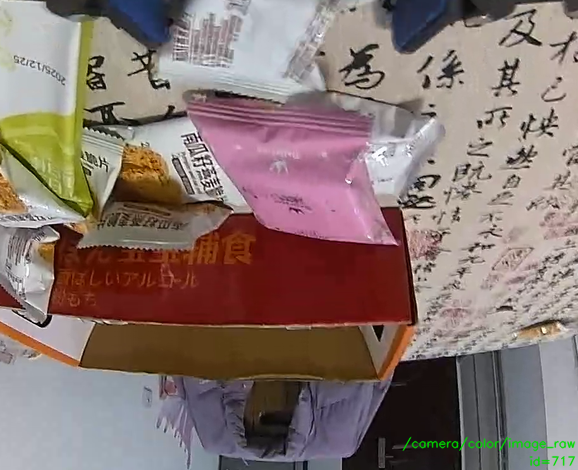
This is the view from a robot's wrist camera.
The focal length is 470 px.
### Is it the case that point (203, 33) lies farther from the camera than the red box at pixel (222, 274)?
No.

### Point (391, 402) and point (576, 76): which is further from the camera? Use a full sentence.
Comparing point (576, 76) and point (391, 402), the more distant object is point (391, 402).

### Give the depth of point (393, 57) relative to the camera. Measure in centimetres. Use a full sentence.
In this image, the depth of point (393, 57) is roughly 16.7 centimetres.

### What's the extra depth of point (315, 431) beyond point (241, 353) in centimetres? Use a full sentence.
With point (241, 353) set to zero depth, point (315, 431) sits at 73.8 centimetres.

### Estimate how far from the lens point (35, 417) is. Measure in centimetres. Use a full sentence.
In this image, the depth of point (35, 417) is roughly 116.7 centimetres.

